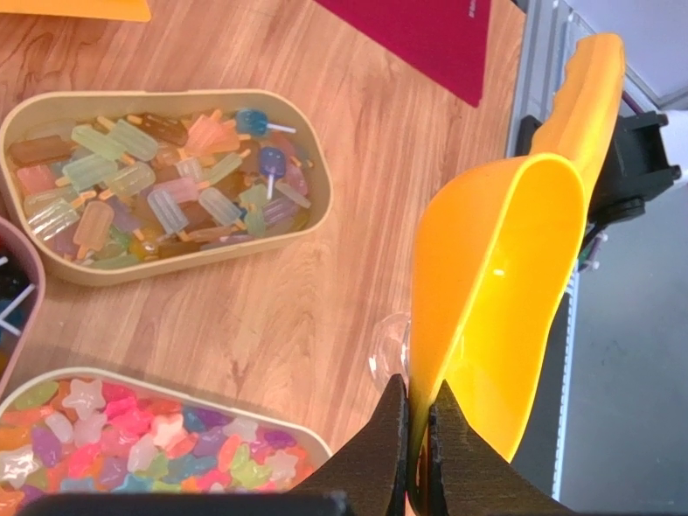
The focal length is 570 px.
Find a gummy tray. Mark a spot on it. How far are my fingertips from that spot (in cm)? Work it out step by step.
Where the fingertips would meet: pixel (420, 392), depth ≈ 14.9 cm
Gummy tray: pixel (55, 108), depth ≈ 31.0 cm
Forward = object depth - fingertip depth = 31.0 - 14.9 = 16.1 cm
Right of the fingertips ≈ -20.3 cm
Down from the fingertips ≈ -13.6 cm
Total distance = √(forward² + right² + down²) = √(16.1² + (-20.3)² + (-13.6)²) = 29.3 cm
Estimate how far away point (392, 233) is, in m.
0.485
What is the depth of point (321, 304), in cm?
43.1
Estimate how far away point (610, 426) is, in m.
0.621
